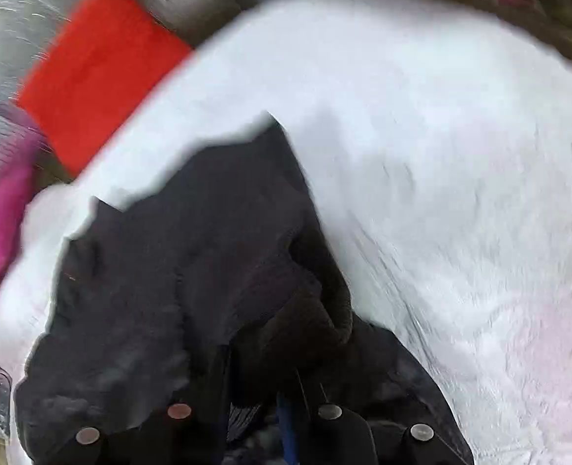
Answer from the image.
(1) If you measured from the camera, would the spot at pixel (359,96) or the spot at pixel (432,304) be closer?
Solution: The spot at pixel (432,304).
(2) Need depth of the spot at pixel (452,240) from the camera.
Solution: 15.8 cm.
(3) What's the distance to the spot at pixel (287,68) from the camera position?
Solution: 31.0 cm.
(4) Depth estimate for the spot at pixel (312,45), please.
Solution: 31.1 cm.
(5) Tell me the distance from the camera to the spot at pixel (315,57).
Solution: 29.6 cm.
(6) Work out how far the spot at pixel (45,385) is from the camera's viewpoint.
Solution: 22.1 cm.
